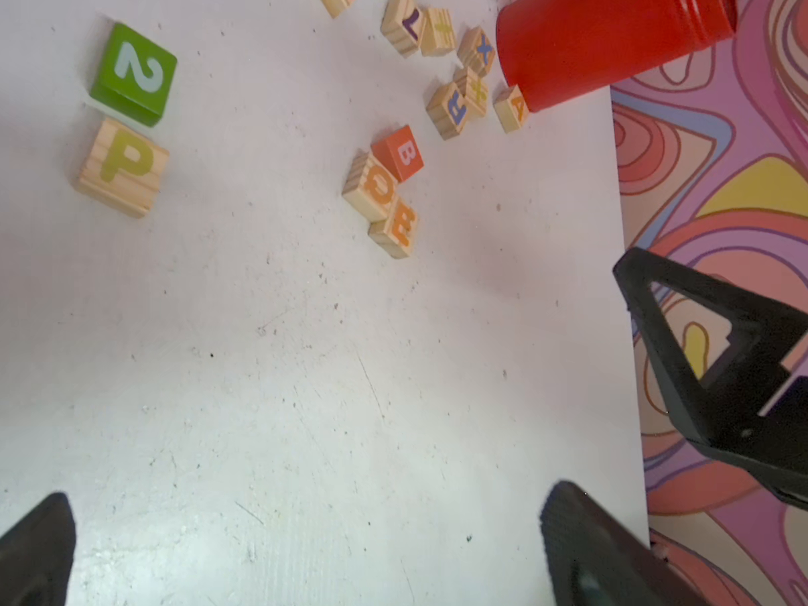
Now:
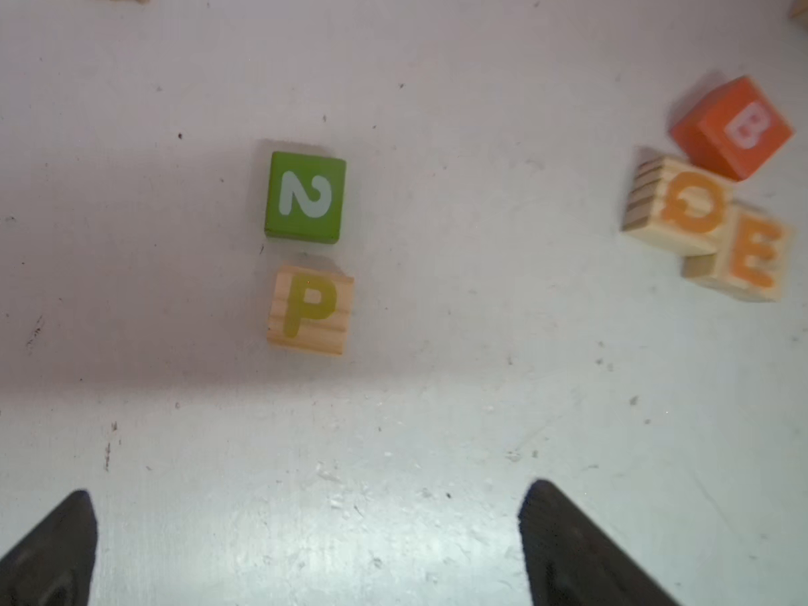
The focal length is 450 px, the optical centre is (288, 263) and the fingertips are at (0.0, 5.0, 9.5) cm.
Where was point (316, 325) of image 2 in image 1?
[131, 179]
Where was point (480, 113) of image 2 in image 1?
[272, 81]
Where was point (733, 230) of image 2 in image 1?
[395, 208]
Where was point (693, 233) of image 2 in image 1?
[377, 202]
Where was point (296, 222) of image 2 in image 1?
[128, 88]
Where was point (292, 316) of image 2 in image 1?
[110, 164]
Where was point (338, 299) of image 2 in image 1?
[153, 163]
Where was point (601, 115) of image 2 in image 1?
[340, 119]
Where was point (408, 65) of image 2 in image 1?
[227, 23]
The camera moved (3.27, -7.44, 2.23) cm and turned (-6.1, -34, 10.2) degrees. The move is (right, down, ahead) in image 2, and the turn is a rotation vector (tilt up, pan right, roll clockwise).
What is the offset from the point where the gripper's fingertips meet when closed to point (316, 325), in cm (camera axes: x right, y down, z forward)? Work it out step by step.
Same point in image 1: (131, 179)
Lens distortion: small
Corrected for the turn = (131, 179) rotated by (6.1, 34, -10.2) degrees = (388, 136)
Disparity in y = 136 - 325 = -189 px
Pixels from centre = 136 - 263 = -127 px
Depth = (focal length × move down - pixels from centre × move ahead) / disparity = (450 × (-7.44) - (-127) × 2.23) / (-189) = (-3348 - (-283.21)) / (-189) = -3064.79 / (-189) = 16.2 cm
Right of the camera = (x - centre x) × depth / focal length = (316 - 288) × 16.2 / 450 = 1.0 cm
Down from the camera = (y - centre y) × depth / focal length = (325 - 263) × 16.2 / 450 = 2.2 cm
Offset = (right, down, depth) - fingertips = (1.0, 2.2, 16.2) - (0.0, 5.0, 9.5) = (1.0, -2.8, 6.7) cm
Would closing now pinch that exact spot? no
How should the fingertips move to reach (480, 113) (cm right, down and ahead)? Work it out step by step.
Same point in image 1: (272, 81)
Lens distortion: small
Corrected for the turn = (272, 81) rotated by (6.1, 34, -10.2) degrees = (527, -33)
Disparity in y = -33 - 113 = -146 px
Pixels from centre = -33 - 263 = -296 px
Depth = (focal length × move down - pixels from centre × move ahead) / disparity = (450 × (-7.44) - (-296) × 2.23) / (-146) = (-3348 - (-660.08)) / (-146) = -2687.92 / (-146) = 18.4 cm
Right of the camera ≈ 7.8 cm
Down from the camera ≈ -5.7 cm
Offset = (right, down, depth) - fingertips = (7.8, -5.7, 18.4) - (0.0, 5.0, 9.5) = (7.8, -10.7, 8.9) cm
Would closing now pinch that exact spot? no
